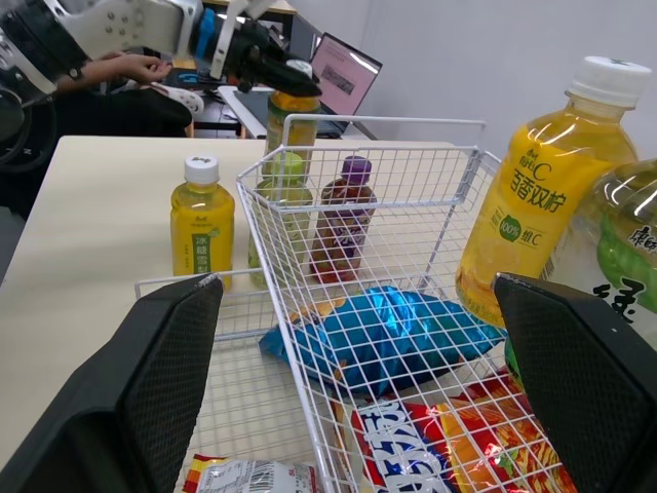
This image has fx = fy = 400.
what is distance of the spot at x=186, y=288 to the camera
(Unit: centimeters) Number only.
8.2

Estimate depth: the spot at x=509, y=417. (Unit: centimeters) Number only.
24.9

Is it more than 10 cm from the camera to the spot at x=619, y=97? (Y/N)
Y

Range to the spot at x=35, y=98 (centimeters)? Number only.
35.2

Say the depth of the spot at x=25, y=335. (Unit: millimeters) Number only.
349

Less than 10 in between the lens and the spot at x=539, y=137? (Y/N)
Y

